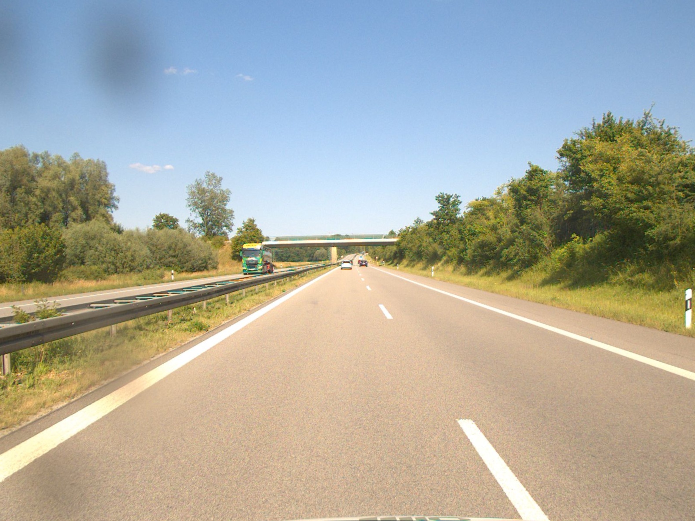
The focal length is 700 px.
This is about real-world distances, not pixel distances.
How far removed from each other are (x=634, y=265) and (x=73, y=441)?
26.0 metres

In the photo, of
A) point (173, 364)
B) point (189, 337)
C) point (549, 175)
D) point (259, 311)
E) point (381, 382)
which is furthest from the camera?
point (549, 175)

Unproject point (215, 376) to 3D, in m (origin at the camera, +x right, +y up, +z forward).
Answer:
(-1.74, -1.45, 9.31)

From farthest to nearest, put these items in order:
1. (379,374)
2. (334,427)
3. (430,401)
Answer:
(379,374), (430,401), (334,427)

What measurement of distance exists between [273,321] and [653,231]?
15.9 m

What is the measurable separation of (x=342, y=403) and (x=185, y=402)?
1661 mm

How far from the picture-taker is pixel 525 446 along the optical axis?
19.0ft

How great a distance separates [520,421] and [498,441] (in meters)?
0.78

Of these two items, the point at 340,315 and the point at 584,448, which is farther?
the point at 340,315

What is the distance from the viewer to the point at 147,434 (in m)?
6.20

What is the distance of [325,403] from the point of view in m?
7.46

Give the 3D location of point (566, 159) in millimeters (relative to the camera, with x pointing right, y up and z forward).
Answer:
(13079, 5779, 41428)

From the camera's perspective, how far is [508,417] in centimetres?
679

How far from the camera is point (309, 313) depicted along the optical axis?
19938 mm

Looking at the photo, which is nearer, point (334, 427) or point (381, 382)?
point (334, 427)

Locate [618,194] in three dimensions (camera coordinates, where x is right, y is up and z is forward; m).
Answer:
(11.08, 2.57, 28.18)

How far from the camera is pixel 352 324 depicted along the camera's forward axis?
55.4 feet

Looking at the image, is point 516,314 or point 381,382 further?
point 516,314

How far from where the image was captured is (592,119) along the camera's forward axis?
41872 millimetres

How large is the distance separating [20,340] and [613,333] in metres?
11.7

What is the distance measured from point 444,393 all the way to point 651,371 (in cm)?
358

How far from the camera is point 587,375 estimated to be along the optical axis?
9.34 m

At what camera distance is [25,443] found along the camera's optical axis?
19.2 ft
